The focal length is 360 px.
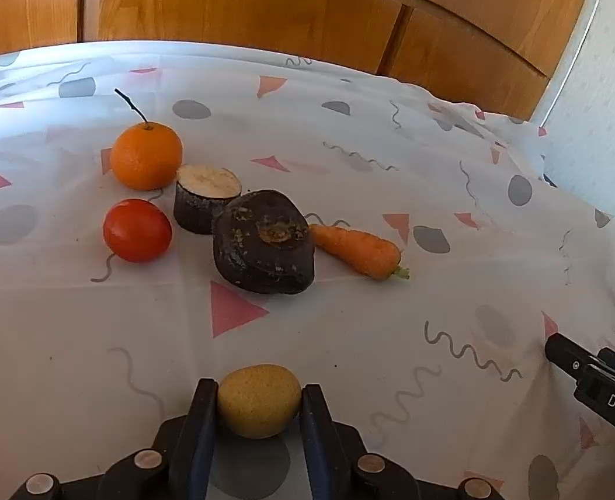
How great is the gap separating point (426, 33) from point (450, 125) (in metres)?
0.172

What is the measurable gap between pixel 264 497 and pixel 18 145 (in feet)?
0.821

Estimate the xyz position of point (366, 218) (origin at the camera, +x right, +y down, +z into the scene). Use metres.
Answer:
(0.037, -0.020, 0.224)

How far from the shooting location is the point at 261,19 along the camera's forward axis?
35.8cm

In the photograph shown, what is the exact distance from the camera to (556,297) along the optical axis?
0.246 metres

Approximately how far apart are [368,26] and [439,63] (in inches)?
5.26

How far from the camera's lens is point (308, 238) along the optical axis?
0.527 feet

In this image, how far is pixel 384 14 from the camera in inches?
15.49

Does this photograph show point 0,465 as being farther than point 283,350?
No

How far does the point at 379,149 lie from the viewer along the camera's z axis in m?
0.311

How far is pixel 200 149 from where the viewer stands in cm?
22.5

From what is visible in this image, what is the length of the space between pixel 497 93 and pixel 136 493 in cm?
69.2

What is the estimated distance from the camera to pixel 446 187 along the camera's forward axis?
1.002 ft

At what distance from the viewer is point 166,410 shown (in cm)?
10.2

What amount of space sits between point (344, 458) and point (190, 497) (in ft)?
0.120

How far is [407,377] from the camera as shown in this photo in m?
0.146

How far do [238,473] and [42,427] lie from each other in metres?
0.066

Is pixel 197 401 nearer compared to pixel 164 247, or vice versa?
pixel 197 401

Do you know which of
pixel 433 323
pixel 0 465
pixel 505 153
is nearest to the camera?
pixel 0 465

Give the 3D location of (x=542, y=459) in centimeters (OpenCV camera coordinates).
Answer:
(12.4, 9.7, 12.9)

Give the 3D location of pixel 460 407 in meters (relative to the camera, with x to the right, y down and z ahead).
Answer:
(0.072, 0.068, 0.141)

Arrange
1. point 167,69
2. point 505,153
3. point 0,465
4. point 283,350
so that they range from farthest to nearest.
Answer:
point 505,153 > point 167,69 > point 283,350 > point 0,465

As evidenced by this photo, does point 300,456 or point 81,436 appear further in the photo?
point 300,456
